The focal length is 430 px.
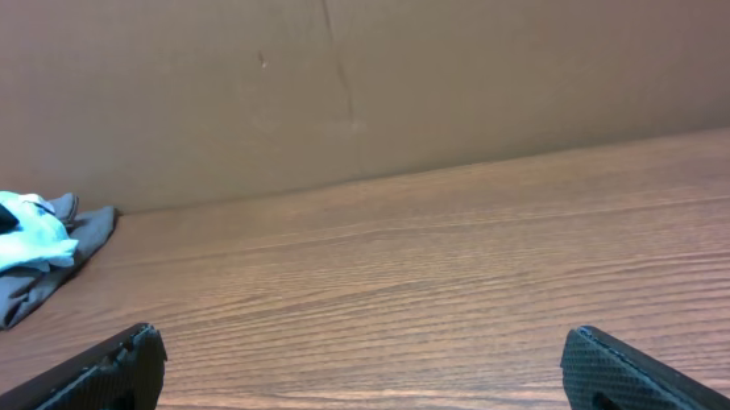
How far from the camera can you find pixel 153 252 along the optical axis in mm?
598

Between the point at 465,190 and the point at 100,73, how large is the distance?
0.542m

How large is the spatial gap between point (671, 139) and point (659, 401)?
613mm

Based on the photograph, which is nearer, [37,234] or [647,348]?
[647,348]

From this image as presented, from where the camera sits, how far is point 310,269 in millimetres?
472

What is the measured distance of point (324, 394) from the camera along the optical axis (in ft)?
1.053

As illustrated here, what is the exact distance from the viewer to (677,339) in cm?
29.4

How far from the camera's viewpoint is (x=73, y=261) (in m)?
0.579

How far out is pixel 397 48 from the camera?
54.5 centimetres

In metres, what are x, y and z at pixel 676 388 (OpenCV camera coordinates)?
(0.047, 0.028, 0.065)

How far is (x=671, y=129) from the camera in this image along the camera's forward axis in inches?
22.32

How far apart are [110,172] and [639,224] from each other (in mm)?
751

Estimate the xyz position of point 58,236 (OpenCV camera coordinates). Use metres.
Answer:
(-0.423, 0.044, 0.584)

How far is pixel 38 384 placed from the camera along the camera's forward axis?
0.214 feet

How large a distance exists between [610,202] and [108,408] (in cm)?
49.0

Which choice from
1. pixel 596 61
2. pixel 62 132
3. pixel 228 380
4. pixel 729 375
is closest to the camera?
pixel 729 375

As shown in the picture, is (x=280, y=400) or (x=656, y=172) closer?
(x=280, y=400)

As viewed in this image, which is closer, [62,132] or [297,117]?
[297,117]

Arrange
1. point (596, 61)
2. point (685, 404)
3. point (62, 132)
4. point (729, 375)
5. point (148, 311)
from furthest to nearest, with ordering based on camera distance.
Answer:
1. point (62, 132)
2. point (596, 61)
3. point (148, 311)
4. point (729, 375)
5. point (685, 404)

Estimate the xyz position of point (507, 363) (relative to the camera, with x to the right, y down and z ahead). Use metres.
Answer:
(0.102, 0.113, 0.308)

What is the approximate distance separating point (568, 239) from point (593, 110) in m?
0.242

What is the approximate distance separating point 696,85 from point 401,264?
17.64 inches

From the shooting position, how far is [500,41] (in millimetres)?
530
